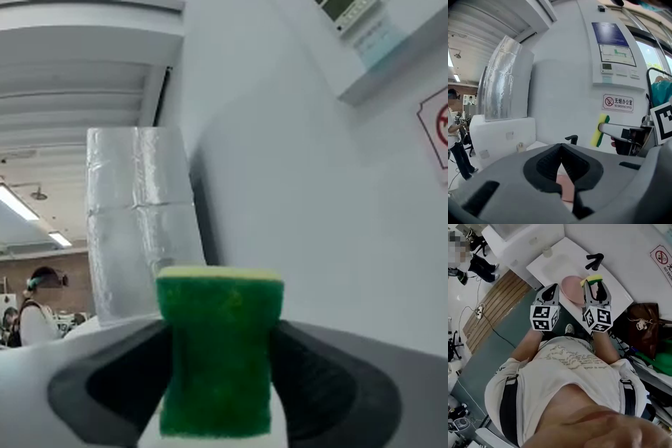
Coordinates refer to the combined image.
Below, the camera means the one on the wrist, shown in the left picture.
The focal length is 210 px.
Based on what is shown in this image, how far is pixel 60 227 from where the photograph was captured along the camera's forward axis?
3879 millimetres

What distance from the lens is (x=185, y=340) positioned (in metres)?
0.09

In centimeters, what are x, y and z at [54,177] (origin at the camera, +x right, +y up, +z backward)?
(-221.1, 59.1, -234.0)

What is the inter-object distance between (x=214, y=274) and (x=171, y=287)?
0.02 meters

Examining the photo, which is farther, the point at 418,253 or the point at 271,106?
the point at 271,106

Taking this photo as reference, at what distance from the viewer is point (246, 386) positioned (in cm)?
9.3

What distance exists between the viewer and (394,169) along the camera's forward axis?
26.5 cm

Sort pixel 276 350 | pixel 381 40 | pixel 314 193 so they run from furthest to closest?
1. pixel 314 193
2. pixel 381 40
3. pixel 276 350

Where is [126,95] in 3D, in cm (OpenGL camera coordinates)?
(-84.9, 112.1, -159.5)

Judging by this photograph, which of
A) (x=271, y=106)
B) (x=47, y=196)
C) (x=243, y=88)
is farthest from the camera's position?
(x=47, y=196)

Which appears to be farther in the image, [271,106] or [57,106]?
[57,106]

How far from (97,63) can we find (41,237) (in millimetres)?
4596

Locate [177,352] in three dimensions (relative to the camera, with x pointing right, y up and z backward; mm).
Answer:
(-22, -62, -93)

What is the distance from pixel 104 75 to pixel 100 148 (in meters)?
1.19

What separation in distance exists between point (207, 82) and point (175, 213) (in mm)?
572

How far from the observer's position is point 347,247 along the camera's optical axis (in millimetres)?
347

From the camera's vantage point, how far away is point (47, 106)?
135.9 cm

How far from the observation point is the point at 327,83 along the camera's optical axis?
34.2 centimetres

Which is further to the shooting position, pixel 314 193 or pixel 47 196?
pixel 47 196

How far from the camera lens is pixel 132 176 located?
0.70 m

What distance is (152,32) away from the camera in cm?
88.8

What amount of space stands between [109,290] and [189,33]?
135.3 centimetres

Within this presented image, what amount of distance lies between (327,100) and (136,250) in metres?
0.63
